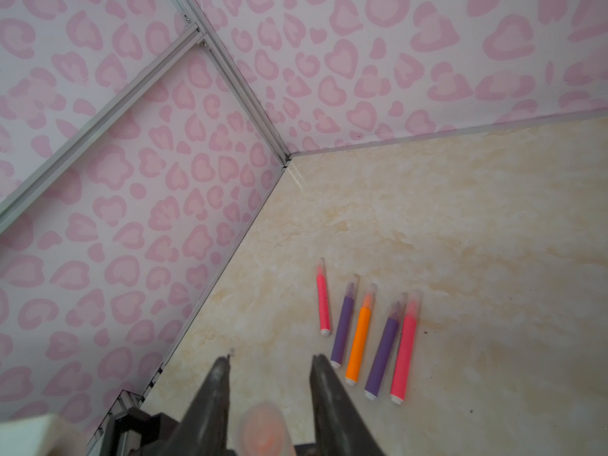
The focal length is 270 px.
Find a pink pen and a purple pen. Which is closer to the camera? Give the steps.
Pink pen: at (319, 267), depth ~ 49.7 cm
Purple pen: at (396, 309), depth ~ 37.9 cm
Comparison: 37.9 < 49.7
Answer: purple pen
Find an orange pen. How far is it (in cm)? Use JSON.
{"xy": [364, 315], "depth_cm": 39.0}
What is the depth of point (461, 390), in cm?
29.2
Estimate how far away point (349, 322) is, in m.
0.405
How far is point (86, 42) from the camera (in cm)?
52.5
